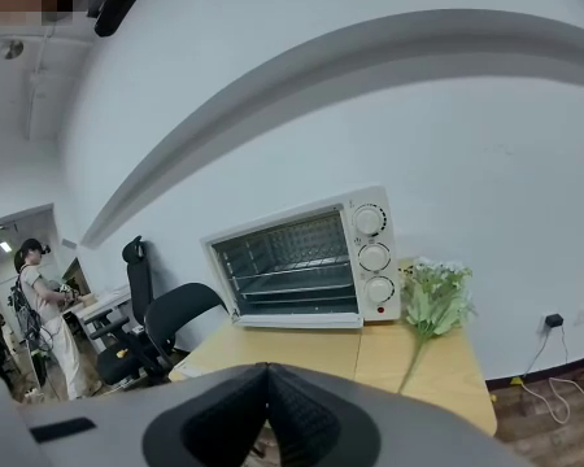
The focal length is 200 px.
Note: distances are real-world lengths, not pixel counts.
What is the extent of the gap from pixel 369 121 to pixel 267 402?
78.3cm

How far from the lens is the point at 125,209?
4.116 ft

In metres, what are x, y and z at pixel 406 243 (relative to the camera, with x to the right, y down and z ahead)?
(0.412, 0.025, 0.667)

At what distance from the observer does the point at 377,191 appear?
309mm

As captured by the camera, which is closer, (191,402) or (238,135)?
(191,402)

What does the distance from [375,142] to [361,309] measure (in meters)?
0.560

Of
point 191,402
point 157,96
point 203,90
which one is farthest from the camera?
point 157,96

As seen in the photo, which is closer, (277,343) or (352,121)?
(277,343)

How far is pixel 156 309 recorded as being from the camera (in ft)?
2.518

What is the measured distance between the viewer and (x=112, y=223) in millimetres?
1398

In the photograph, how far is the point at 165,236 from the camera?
1.132 metres

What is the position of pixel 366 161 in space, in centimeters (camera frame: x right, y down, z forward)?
(25.8, -25.2, 66.6)

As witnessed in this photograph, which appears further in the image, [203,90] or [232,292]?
[203,90]

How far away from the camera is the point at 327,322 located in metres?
0.385

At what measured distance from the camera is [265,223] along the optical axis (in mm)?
391

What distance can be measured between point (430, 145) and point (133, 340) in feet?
5.688

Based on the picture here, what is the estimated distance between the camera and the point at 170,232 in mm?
1102

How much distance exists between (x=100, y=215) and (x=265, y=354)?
1868mm

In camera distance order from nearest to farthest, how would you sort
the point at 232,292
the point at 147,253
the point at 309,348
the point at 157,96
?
the point at 309,348 < the point at 232,292 < the point at 157,96 < the point at 147,253

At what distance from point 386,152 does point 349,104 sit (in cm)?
20.9

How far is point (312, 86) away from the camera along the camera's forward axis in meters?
0.667

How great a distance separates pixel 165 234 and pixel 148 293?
0.423 meters

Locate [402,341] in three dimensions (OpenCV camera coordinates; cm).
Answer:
(20.7, 18.7, 30.1)
